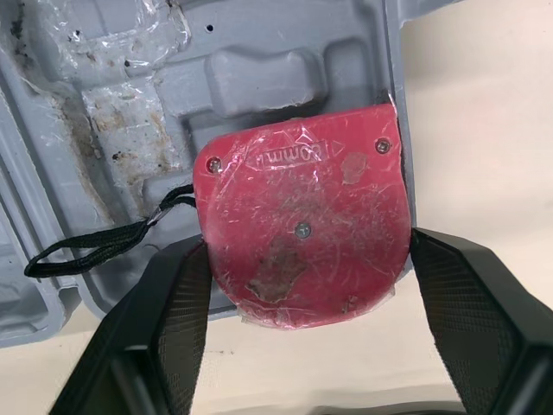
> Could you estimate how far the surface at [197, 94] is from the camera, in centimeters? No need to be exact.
approximately 11 cm
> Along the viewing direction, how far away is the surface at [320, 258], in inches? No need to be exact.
approximately 4 in
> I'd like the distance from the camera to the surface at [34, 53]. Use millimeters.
approximately 109 mm
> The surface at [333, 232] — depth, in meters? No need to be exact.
approximately 0.09 m
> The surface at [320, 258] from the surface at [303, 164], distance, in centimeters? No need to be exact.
approximately 3 cm
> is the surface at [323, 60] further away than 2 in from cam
yes
